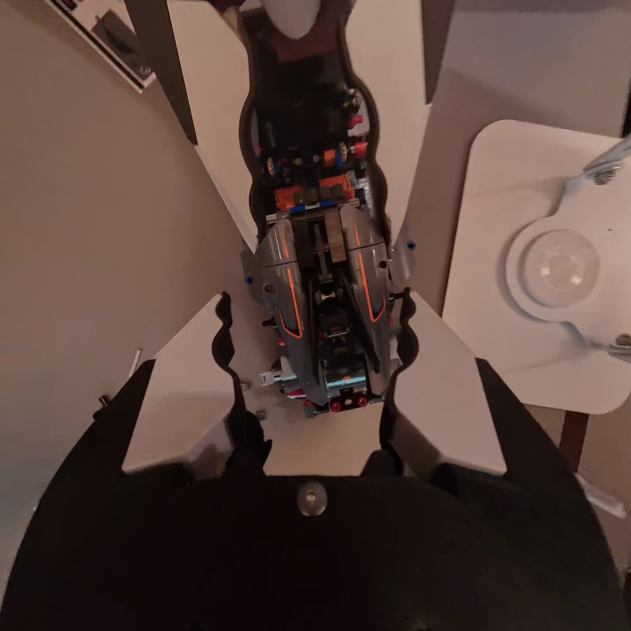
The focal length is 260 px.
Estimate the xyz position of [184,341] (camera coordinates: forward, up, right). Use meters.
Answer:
(0.093, -0.009, -0.046)

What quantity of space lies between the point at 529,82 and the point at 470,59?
53 millimetres

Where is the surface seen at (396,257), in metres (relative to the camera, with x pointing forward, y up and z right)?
(0.175, 0.038, 0.054)

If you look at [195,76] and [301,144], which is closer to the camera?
[195,76]

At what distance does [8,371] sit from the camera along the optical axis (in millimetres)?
219

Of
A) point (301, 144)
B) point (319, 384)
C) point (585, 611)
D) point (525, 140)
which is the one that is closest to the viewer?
point (585, 611)

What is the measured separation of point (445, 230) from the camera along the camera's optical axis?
0.222 meters

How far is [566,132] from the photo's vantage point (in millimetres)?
217

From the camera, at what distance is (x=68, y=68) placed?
21.3 centimetres

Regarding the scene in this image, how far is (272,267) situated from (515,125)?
239 millimetres

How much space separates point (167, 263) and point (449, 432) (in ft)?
0.755

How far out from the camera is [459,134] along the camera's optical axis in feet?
0.720

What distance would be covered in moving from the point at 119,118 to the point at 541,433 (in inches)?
12.69

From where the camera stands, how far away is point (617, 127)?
22.1cm

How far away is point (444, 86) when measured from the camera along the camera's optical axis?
218 mm

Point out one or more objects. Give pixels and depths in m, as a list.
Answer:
- car [327,290]: 0.149 m

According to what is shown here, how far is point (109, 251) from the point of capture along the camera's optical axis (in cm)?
21.8
